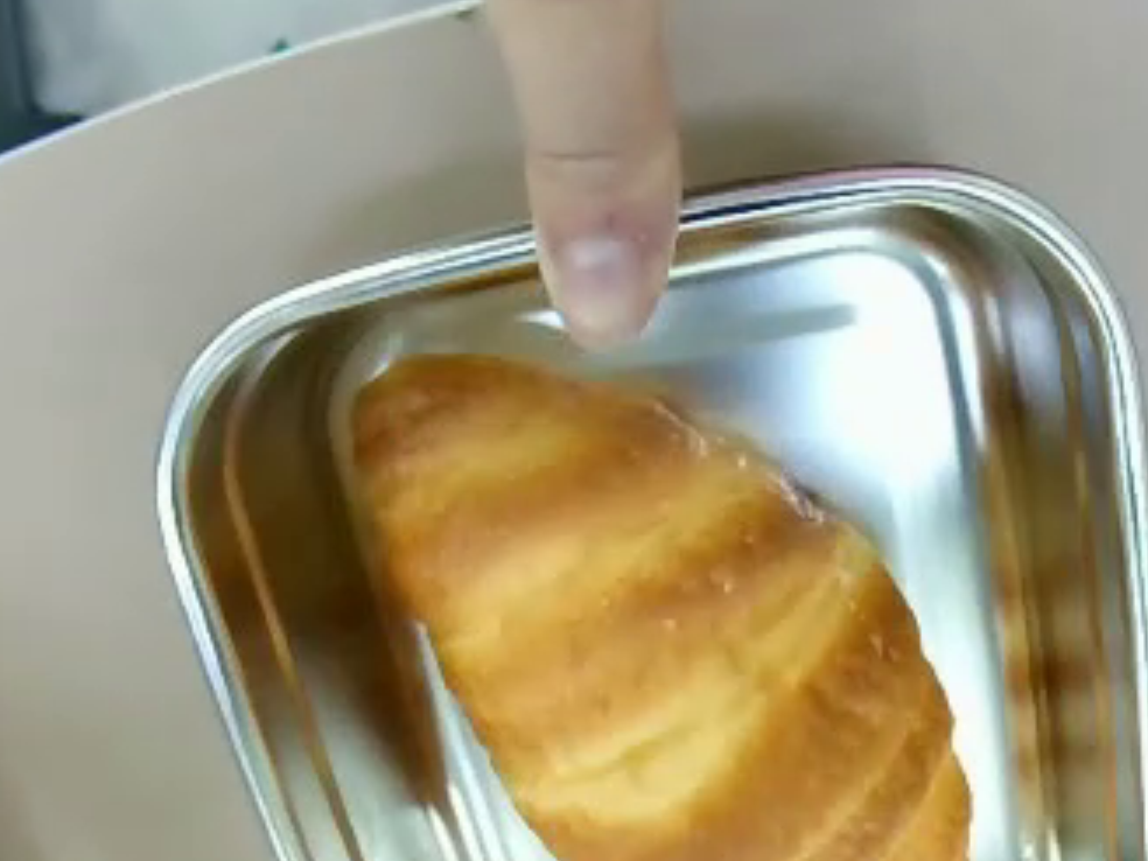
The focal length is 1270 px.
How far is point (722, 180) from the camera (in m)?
0.196
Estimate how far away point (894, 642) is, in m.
0.189
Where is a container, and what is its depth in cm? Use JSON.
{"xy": [915, 341], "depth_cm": 20.1}
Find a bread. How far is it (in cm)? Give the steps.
Pixel: (691, 673)
Edges: (504, 783), (883, 571)
Size in pixels = √((883 - 504)² + (783 - 571)²) = 434 px
Real size ≈ 6.5 cm
Depth = focal length · real size / size in pixels = 1270 · 6.5 / 434 = 19.0 cm
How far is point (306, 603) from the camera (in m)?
0.189
